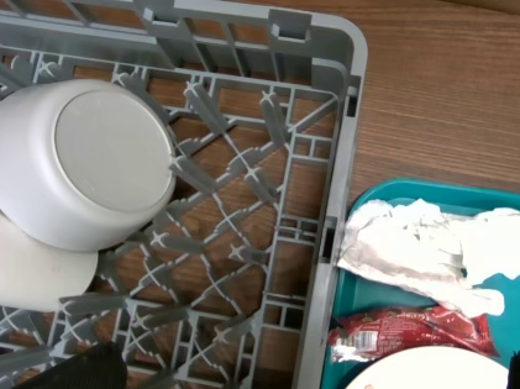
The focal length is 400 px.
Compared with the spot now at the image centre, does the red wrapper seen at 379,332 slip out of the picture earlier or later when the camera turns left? earlier
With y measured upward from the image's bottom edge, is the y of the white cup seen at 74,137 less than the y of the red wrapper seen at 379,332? no
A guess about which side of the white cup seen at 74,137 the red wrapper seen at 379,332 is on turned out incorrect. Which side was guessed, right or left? left
